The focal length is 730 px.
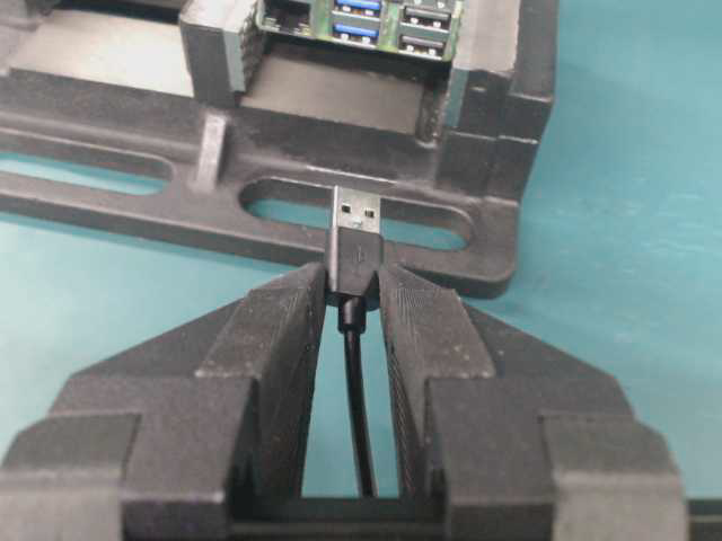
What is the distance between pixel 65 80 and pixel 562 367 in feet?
0.641

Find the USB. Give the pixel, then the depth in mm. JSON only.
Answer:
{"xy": [357, 231], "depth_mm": 173}

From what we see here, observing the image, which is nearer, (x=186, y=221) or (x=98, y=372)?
(x=98, y=372)

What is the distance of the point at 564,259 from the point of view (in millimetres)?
242

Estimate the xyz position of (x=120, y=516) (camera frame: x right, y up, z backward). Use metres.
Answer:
(-0.022, -0.022, -0.067)

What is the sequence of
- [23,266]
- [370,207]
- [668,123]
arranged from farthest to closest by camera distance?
[668,123]
[23,266]
[370,207]

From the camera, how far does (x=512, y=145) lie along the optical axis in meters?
0.225

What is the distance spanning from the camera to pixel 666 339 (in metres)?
0.226

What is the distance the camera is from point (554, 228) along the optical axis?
25.0 centimetres

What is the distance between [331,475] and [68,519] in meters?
0.127

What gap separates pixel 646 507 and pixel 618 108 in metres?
0.251

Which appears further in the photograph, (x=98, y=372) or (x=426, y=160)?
(x=426, y=160)

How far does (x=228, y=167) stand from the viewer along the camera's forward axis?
0.784 ft

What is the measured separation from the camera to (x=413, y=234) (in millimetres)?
243

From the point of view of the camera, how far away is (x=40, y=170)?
0.790 feet

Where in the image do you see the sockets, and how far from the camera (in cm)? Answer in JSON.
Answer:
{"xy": [367, 23], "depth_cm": 20.6}

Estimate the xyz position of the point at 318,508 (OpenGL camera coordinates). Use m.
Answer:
(-0.004, -0.024, -0.076)

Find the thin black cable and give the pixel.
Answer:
[359,416]

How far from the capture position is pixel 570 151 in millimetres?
273

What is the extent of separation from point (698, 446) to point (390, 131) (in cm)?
12.8
